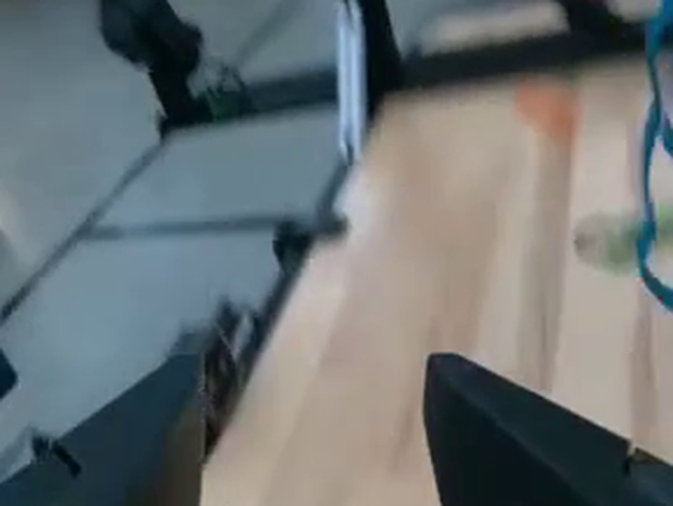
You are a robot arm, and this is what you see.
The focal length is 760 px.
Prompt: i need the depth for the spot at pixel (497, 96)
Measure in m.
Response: The camera is 0.714 m from the spot at pixel (497, 96).

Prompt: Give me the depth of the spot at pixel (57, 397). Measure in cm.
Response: Its depth is about 191.1 cm.

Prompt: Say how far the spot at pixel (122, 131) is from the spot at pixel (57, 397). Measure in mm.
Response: Close to 1804 mm.

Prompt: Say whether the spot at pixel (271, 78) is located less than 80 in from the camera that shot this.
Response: yep

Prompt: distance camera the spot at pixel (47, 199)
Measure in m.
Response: I'd say 3.032 m.

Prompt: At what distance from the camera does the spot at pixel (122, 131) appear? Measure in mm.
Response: 3423 mm.

